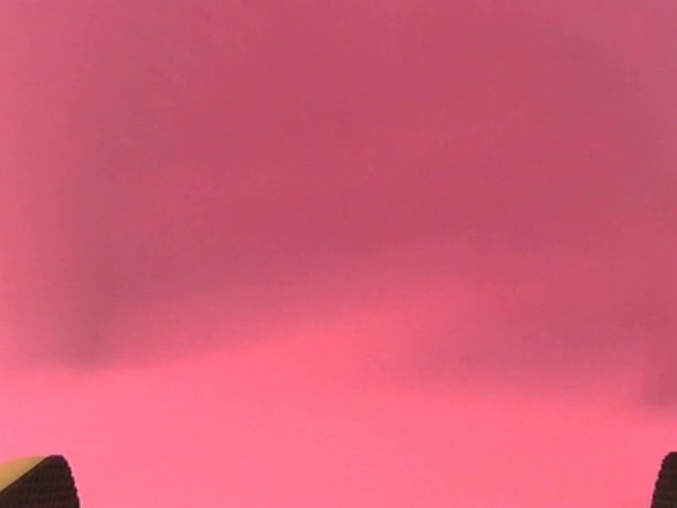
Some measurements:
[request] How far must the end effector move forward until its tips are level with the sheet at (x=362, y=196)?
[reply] 2.7 cm
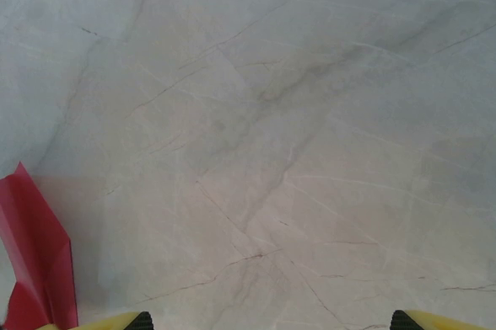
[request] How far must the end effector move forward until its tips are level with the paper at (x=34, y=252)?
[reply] 15.8 cm
